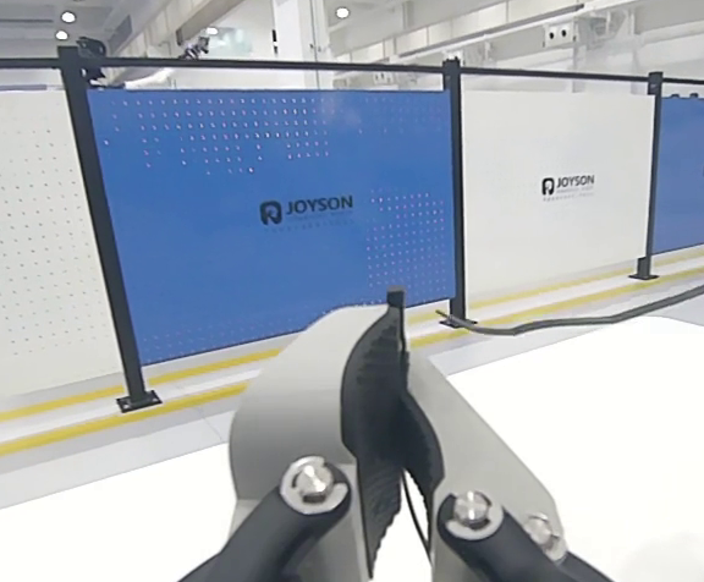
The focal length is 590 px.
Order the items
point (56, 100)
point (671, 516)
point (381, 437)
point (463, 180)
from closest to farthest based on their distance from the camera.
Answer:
point (381, 437) → point (671, 516) → point (56, 100) → point (463, 180)

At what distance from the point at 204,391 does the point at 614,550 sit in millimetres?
1946

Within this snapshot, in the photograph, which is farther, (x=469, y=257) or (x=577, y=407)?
(x=469, y=257)

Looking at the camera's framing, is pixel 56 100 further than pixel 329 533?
Yes

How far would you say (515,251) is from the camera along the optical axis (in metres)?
2.835

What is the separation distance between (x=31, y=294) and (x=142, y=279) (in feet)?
1.116

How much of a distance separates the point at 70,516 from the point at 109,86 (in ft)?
5.718

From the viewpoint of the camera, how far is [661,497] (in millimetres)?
378

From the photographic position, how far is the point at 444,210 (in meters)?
2.571

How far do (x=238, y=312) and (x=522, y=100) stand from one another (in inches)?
62.53

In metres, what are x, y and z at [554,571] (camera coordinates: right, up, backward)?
(0.027, -0.038, -0.074)

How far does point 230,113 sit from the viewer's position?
2.061m

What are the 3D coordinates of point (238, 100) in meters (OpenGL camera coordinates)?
(-0.380, 0.642, -2.071)

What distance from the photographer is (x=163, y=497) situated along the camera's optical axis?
16.84 inches

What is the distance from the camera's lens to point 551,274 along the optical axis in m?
2.981

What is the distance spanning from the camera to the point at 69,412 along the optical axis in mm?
2001

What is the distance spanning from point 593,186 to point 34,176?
8.121 feet

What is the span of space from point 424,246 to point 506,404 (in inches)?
80.46

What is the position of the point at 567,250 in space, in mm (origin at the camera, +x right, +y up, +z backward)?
(1114, 214, -2991)

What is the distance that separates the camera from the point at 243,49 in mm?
6034

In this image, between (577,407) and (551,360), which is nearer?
(577,407)

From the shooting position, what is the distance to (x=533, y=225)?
285.8 cm

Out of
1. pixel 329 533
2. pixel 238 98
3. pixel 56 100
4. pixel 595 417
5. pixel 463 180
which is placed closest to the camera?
pixel 329 533
